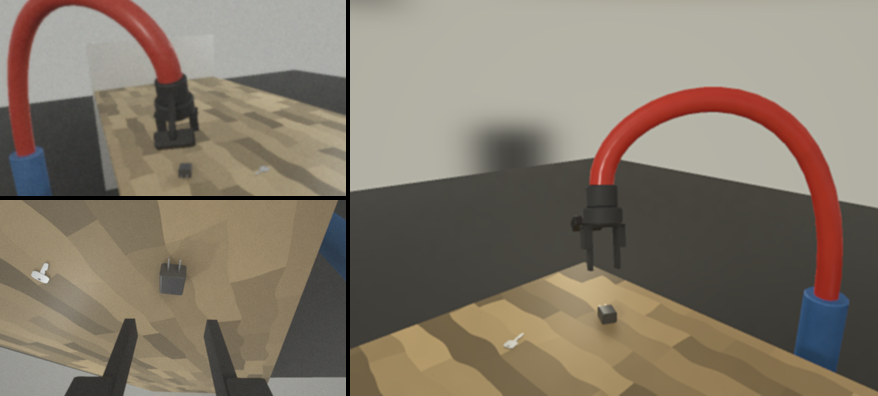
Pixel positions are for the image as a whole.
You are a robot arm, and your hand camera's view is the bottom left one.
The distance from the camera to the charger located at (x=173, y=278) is 0.171 m.
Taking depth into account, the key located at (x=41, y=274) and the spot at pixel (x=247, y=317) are 0.333 m apart.
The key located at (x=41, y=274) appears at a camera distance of 0.210 m.
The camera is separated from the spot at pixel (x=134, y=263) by 0.187 m.
